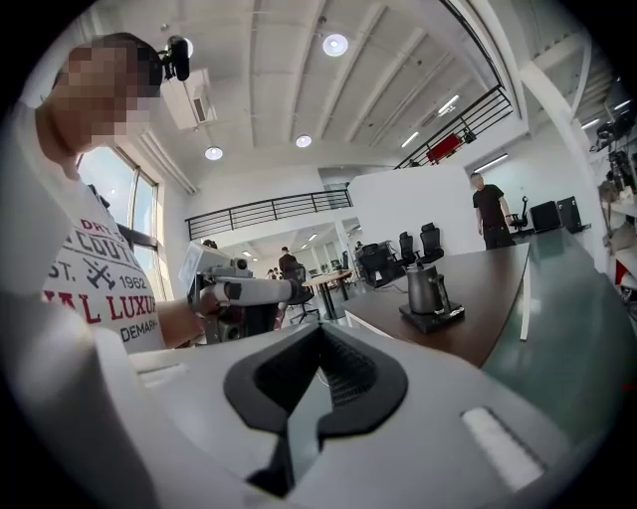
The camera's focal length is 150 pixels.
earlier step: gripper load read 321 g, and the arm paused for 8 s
The spot at pixel <408, 232> is how far from the camera? [metres] Tell me briefly. Answer: I'd estimate 3.32 meters.
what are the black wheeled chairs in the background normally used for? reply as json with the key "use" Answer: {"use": "sitting on, usually at a desk"}
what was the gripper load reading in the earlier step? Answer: 321 g
The spot at pixel <310, 148> is further than the spot at pixel <222, 197> by how much? [metres] Tell me briefly. Answer: Close to 1.06 meters.
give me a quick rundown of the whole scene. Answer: it's a bright, high-ceilinged room with white walls and a railed upper level, seen through a fisheye lens with a black gripper at the front. a person in a white printed t-shirt is close by on the left, and a dark kettle stands on a brown table to the right. further back there are black office chairs and a few other people, including one in a black t-shirt.
Which is nearer to us in this shot, the spot at pixel <314, 222> or the small dark kettle located at <425, 288>? Tell me briefly. Answer: The small dark kettle located at <425, 288> sits closer.
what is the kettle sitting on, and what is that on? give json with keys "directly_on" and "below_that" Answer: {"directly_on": "a black base", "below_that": "a brown table"}
